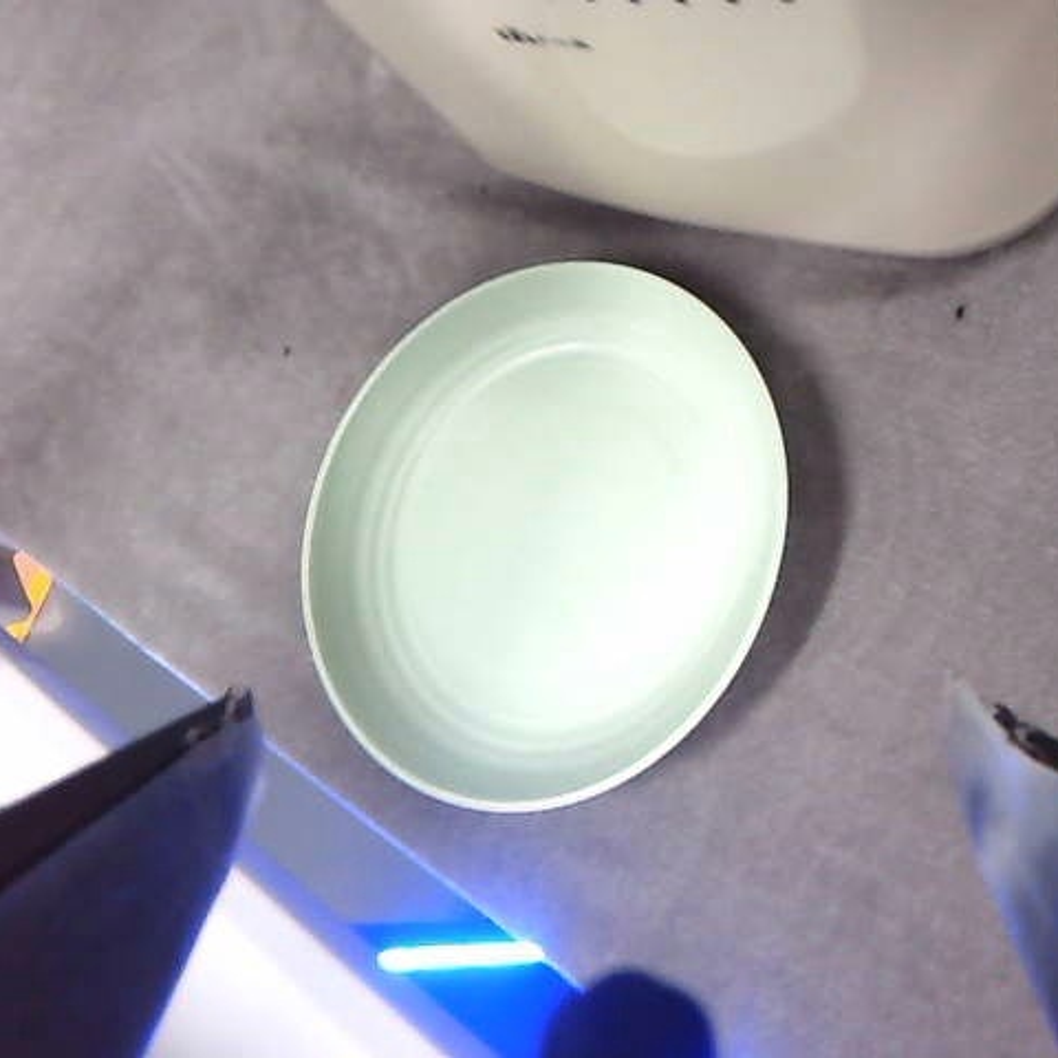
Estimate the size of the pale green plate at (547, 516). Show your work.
Physical size ≈ 19.7 cm
Edges: (418, 788), (669, 285)
Size in the image = √((669 - 418)² + (788 - 285)²) = 562 px
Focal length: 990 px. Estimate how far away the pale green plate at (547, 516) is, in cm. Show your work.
Depth = focal length · physical size / size in the image = 990 · 19.7 / 562 = 34.7 cm
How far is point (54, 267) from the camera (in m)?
0.566
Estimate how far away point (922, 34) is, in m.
0.222
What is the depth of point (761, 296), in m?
0.357
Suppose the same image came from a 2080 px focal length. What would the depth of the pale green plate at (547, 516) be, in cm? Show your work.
Depth = focal length · physical size / size in the image = 2080 · 19.7 / 562 = 72.9 cm
